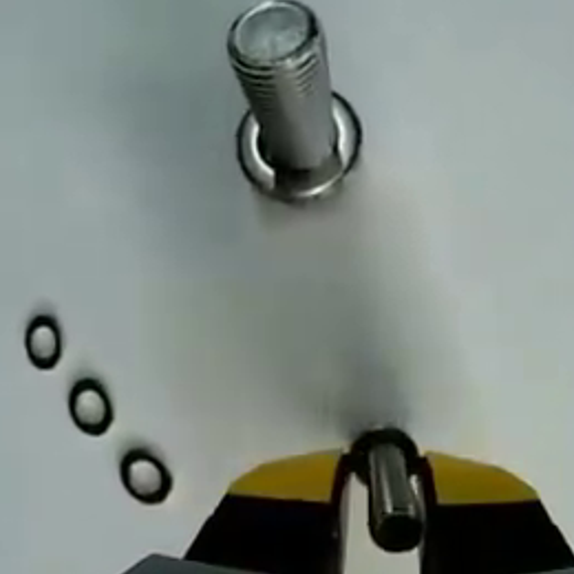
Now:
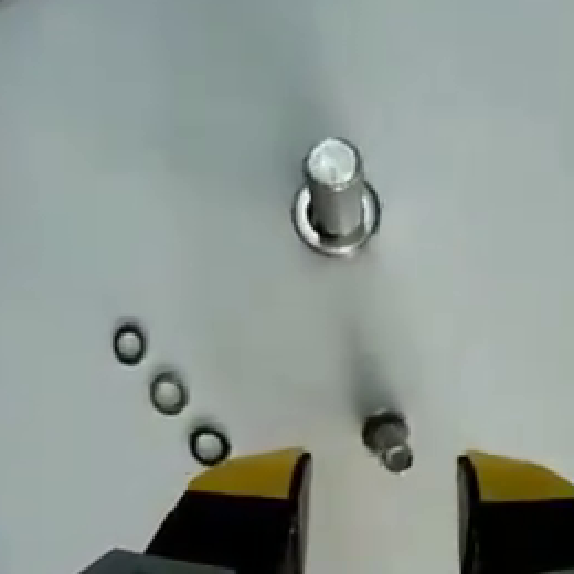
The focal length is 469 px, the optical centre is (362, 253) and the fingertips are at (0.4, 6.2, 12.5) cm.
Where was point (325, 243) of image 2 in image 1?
[287, 184]
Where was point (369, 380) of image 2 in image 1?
[345, 363]
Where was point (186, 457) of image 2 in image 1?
[117, 490]
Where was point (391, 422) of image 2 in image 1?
[374, 416]
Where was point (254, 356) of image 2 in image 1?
[196, 349]
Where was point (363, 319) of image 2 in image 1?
[339, 281]
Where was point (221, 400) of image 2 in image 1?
[157, 414]
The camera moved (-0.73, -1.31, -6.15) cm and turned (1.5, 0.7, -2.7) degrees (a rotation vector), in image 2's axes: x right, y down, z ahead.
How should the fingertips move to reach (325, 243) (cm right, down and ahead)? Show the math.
In image 1: (287, 184)
Lens distortion: small
Corrected for the turn = (287, 184) rotated by (-1.5, -0.7, 2.7) degrees = (284, 193)
Parallax in y = 193 - 243 = -50 px
Pixels from centre = 193 - 253 = -60 px
Depth = (focal length · move down - pixels from centre · move ahead) / parallax = (469 · (-1.31) - (-60) · (-6.15)) / (-50) = (-614.39 - 369) / (-50) = -983.39 / (-50) = 19.7 cm
Right of the camera = (x - centre x) · depth / focal length = (325 - 362) · 19.7 / 469 = -1.6 cm
Down from the camera = (y - centre y) · depth / focal length = (243 - 253) · 19.7 / 469 = -0.4 cm
Offset = (right, down, depth) - fingertips = (-1.6, -0.4, 19.7) - (0.4, 6.2, 12.5) = (-2.0, -6.6, 7.2) cm
Would closing now pinch that exact spot? no
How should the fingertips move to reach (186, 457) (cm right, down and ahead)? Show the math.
In image 1: (117, 490)
Lens distortion: too large to triangulate
Depth by eye ≈ 18.5 cm
Right of the camera ≈ -7.9 cm
Down from the camera ≈ 9.1 cm
Offset = (right, down, depth) - fingertips = (-7.9, 9.1, 18.5) - (0.4, 6.2, 12.5) = (-8.3, 2.9, 6.0) cm
Would closing now pinch that exact spot? no
